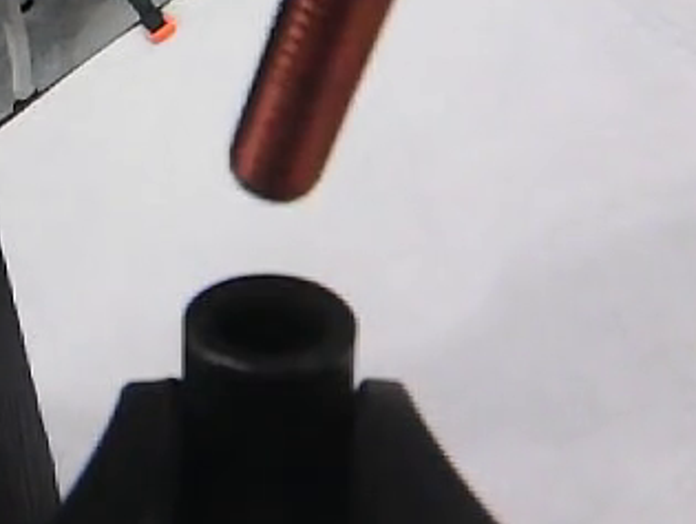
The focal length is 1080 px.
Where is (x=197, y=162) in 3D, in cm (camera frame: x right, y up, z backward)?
(-7.1, 4.7, -51.0)

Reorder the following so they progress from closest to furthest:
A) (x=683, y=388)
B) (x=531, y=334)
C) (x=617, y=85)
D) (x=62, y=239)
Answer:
1. (x=683, y=388)
2. (x=531, y=334)
3. (x=617, y=85)
4. (x=62, y=239)

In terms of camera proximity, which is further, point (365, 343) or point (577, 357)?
point (365, 343)

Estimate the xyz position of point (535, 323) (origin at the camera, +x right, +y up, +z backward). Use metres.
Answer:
(0.063, -0.020, -0.378)

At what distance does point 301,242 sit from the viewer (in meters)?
0.45

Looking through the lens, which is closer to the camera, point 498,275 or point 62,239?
point 498,275

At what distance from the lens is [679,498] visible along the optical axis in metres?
0.33

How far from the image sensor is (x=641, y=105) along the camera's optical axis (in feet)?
1.34

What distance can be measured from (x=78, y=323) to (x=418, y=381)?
0.17 meters

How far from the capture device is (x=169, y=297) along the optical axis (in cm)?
46.7

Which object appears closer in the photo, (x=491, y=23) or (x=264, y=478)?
(x=264, y=478)

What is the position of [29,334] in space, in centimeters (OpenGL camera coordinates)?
(-14.5, -3.3, -49.6)

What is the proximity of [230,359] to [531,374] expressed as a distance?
276 millimetres

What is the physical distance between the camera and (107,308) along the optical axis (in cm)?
48.2

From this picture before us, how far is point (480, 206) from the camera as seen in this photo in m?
0.42

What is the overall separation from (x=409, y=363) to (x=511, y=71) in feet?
0.44

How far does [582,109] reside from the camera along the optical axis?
42.0cm

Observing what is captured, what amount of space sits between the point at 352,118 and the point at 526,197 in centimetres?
10.2

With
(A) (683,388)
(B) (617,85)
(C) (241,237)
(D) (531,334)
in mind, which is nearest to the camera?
(A) (683,388)

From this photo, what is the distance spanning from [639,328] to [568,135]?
0.09 metres

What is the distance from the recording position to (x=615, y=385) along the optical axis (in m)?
0.35

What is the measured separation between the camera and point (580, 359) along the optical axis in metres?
0.36
